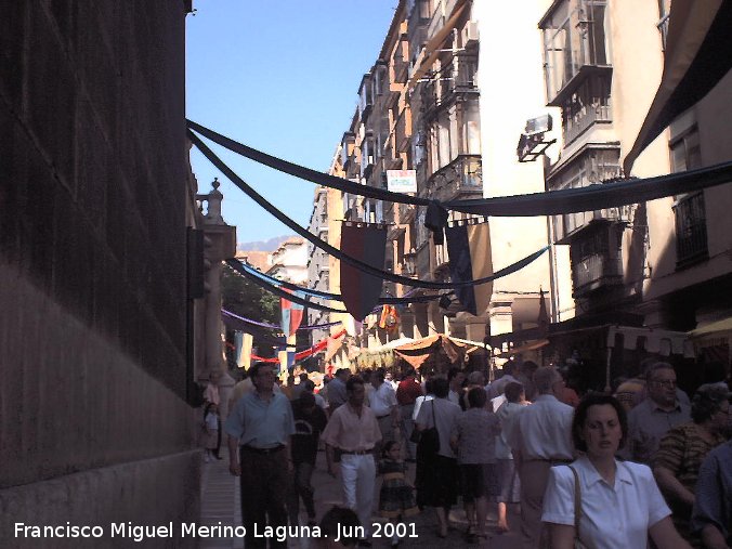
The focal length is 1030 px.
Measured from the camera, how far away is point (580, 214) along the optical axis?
22156mm

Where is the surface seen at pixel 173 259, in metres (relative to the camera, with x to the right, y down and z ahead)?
(-1.65, -0.13, 8.87)

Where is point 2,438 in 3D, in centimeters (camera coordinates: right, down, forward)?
(-94, 42, 266)

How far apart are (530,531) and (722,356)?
7.61 meters

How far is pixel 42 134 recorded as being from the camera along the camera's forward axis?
3.16m

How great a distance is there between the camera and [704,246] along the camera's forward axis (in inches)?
689

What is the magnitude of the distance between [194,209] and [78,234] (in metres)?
14.1

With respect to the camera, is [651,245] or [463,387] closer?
[463,387]

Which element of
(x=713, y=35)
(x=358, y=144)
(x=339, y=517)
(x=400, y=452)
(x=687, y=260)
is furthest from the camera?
(x=358, y=144)

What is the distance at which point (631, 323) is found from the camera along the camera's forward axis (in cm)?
1909

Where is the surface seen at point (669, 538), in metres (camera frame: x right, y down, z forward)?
(1.16, 1.01, 3.96)

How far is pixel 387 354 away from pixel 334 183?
20.4 metres

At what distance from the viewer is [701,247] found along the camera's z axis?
57.9 feet

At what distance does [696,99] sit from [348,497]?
4.82m

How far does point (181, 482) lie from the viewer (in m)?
8.10

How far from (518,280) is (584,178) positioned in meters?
9.32

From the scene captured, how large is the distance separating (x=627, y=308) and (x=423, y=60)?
18437mm

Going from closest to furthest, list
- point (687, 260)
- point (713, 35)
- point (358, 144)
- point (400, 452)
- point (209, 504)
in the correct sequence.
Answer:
point (713, 35) < point (400, 452) < point (209, 504) < point (687, 260) < point (358, 144)

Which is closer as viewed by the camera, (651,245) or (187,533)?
(187,533)

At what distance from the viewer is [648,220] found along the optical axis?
20.1m

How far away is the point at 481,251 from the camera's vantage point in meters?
19.3

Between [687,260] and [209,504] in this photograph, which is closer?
[209,504]

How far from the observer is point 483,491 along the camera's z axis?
35.9 ft
